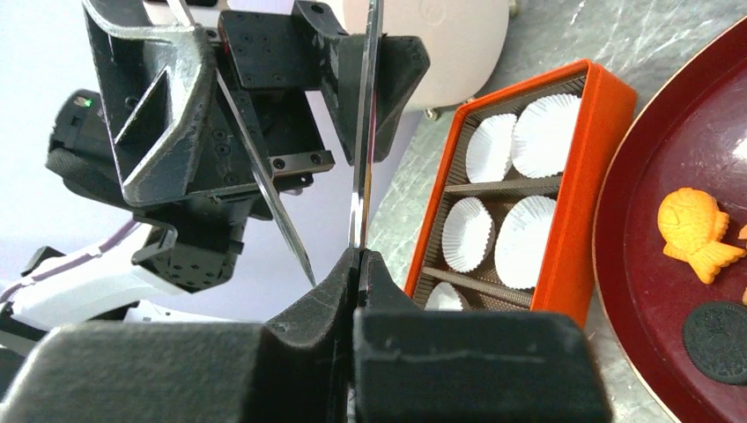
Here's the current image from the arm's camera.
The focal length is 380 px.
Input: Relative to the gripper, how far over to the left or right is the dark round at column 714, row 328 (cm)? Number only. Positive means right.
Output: +19.8
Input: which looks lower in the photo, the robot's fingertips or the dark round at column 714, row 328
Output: the dark round at column 714, row 328
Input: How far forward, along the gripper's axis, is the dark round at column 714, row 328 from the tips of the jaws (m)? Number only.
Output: 0.007
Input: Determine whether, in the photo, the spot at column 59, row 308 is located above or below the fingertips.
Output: below
